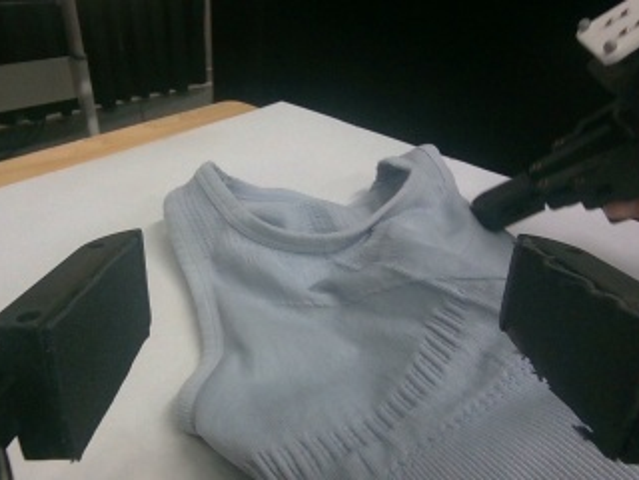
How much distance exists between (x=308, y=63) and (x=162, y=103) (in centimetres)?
150.0

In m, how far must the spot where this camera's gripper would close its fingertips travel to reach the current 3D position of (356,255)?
0.177

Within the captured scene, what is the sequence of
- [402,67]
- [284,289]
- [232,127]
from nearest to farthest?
[284,289], [232,127], [402,67]

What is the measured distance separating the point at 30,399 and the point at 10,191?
366 millimetres

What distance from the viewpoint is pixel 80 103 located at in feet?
5.148

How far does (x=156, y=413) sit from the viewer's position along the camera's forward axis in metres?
0.203

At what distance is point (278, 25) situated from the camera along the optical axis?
1163 millimetres

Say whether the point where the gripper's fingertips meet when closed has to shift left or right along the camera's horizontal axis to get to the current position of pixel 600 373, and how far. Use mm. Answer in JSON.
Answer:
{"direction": "right", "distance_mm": 45}

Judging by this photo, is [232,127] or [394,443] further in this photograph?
[232,127]

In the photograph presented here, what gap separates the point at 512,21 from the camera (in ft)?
2.530

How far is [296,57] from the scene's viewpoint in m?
1.159

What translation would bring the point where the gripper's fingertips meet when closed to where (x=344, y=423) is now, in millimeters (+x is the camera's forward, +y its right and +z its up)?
(86, 10, -77)

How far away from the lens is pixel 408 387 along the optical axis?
0.711 ft

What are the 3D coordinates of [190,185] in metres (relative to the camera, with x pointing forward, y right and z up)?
(0.310, -0.094, 0.040)

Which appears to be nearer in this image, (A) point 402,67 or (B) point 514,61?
(B) point 514,61

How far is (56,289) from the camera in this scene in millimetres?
66

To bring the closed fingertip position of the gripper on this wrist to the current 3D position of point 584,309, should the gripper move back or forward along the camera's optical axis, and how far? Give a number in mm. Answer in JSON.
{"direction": "back", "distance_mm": 35}

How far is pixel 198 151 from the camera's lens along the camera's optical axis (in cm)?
45.0

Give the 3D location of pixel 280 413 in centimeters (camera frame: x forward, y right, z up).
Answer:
(19.9, -1.8, -8.0)

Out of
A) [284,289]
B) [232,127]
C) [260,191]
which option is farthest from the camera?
[232,127]

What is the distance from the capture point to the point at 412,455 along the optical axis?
194mm

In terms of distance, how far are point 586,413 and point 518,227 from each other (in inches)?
13.42

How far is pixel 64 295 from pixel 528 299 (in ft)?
0.286

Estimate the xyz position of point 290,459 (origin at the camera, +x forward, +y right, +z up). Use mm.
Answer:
(180, -12, -91)

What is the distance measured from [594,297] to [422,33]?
3.054 ft

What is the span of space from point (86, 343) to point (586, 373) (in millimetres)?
84

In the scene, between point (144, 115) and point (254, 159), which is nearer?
point (254, 159)
